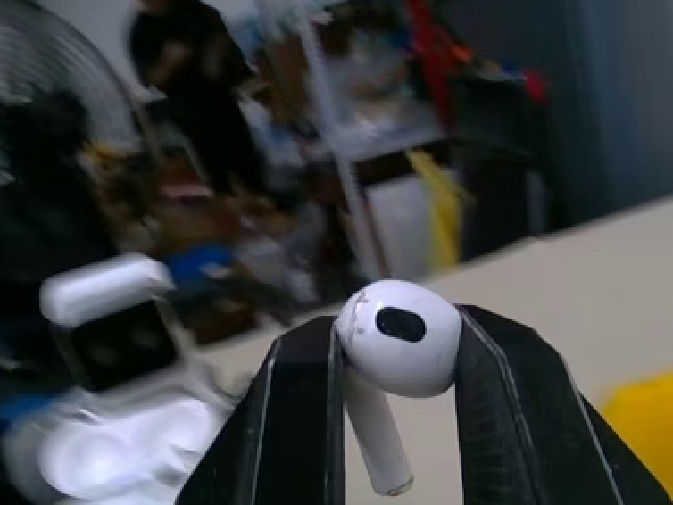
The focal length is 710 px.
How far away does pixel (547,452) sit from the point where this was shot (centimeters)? 6.4 centimeters
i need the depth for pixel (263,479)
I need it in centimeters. 6.3 centimeters
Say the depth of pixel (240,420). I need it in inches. 2.8 inches
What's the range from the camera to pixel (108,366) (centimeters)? 26.5 centimeters
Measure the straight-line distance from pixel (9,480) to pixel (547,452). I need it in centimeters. 35.9 centimeters
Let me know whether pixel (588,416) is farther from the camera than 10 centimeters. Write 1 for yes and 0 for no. 0
